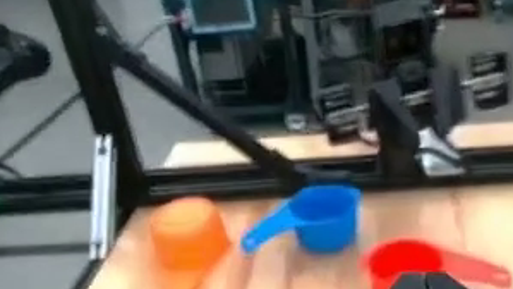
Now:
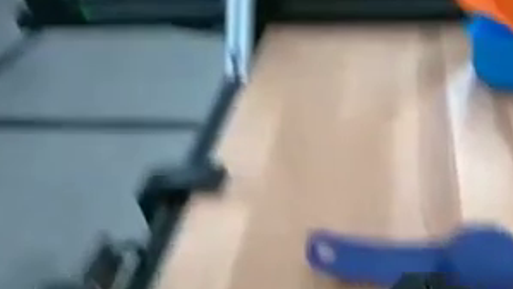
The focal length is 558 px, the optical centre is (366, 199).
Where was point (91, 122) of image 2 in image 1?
[42, 245]
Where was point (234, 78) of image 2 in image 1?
[95, 258]
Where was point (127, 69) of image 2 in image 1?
hidden
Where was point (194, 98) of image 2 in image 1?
hidden
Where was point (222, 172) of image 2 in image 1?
out of view
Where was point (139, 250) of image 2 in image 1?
out of view
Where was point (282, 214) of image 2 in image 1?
out of view
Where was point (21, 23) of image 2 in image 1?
out of view
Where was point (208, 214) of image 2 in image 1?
out of view
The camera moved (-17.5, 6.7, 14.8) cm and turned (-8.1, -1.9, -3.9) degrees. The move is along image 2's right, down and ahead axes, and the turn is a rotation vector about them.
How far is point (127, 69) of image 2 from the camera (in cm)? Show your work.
Match in image 1: hidden, so can't triangulate
Depth by eye ≈ 234.9 cm
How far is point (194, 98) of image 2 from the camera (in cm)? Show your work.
Match in image 1: hidden, so can't triangulate
Depth by eye ≈ 212.4 cm
